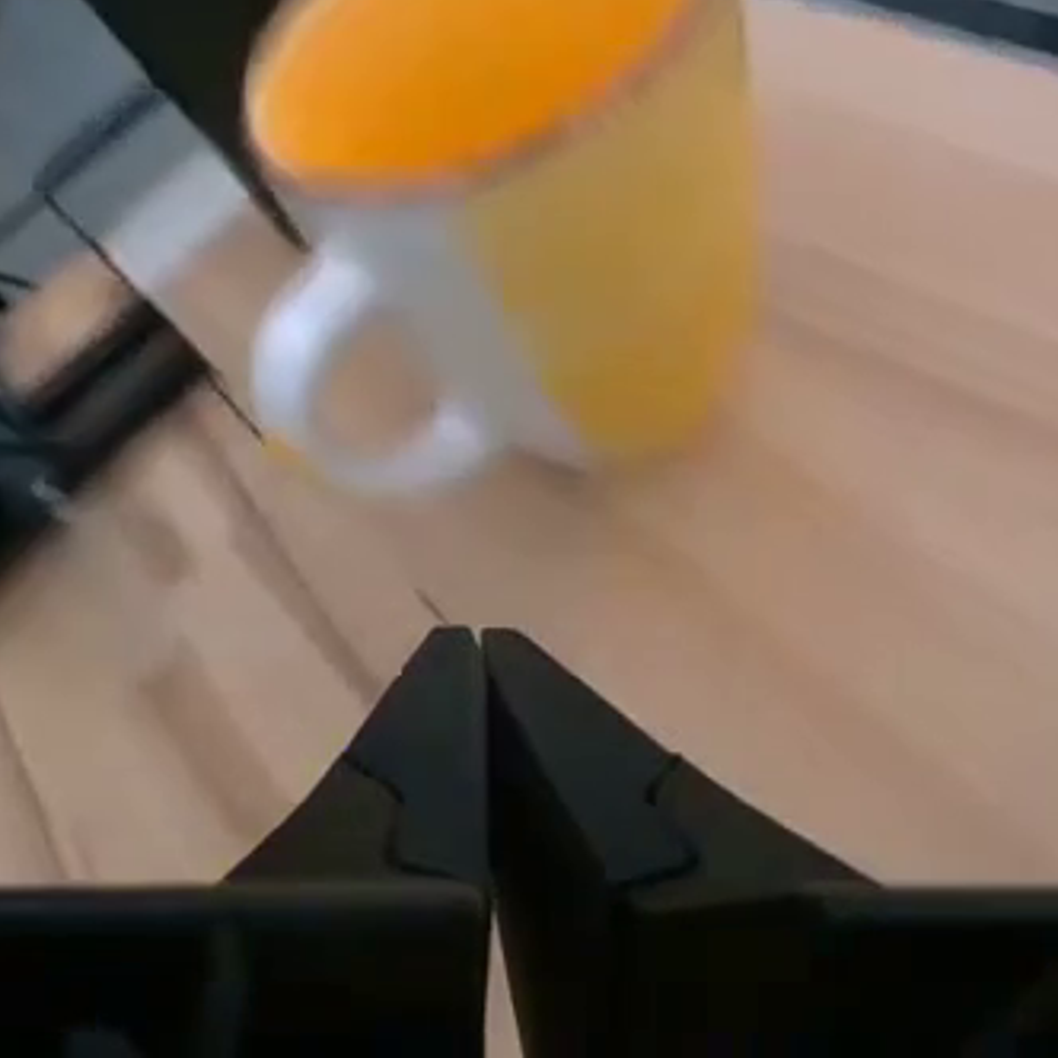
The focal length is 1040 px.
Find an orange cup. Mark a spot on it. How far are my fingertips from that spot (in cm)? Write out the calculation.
Where the fingertips would meet: pixel (492, 668), depth ≈ 10.9 cm
Orange cup: pixel (530, 167), depth ≈ 16.1 cm
Ahead = object depth - fingertip depth = 16.1 - 10.9 = 5.2 cm
Right of the fingertips ≈ 1.1 cm
Down from the fingertips ≈ -6.9 cm
Straight-line distance = sqrt(ahead^2 + right^2 + down^2) = sqrt(5.2^2 + 1.1^2 + (-6.9)^2) = 8.7 cm
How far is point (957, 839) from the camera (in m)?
0.18
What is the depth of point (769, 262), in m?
0.26
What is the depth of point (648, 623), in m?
0.22
